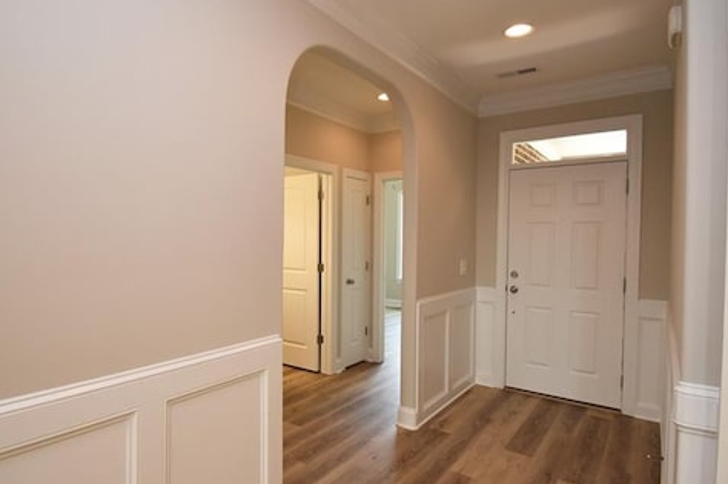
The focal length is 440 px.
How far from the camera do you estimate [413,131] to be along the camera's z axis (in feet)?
10.1

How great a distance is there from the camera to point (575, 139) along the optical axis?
155 inches

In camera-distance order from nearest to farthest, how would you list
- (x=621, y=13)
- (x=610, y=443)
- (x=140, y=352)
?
1. (x=140, y=352)
2. (x=621, y=13)
3. (x=610, y=443)

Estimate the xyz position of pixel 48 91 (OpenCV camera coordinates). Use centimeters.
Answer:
(-86, -41, 114)

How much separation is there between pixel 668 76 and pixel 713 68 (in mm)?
2643

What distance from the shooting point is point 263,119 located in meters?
1.82

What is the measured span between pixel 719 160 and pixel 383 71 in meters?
1.87

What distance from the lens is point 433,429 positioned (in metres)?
3.16

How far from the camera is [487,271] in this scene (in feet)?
13.4

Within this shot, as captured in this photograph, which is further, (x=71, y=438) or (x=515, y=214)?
(x=515, y=214)

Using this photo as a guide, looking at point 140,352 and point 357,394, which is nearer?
point 140,352

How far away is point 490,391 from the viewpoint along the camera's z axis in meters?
3.98

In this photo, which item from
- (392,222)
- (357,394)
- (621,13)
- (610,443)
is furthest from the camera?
(392,222)

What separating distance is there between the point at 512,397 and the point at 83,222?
3622mm

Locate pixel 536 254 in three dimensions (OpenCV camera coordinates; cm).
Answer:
(147, 11, 390)

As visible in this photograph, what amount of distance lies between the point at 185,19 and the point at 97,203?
731mm

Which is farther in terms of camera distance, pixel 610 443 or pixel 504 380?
pixel 504 380

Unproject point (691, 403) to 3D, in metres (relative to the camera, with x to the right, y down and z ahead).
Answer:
(0.85, 0.42, 1.22)

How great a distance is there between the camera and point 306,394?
12.4 feet

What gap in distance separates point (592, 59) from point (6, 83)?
11.2ft

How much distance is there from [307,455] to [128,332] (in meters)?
1.77

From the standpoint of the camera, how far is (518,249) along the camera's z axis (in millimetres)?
3973

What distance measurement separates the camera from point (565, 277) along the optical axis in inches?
149
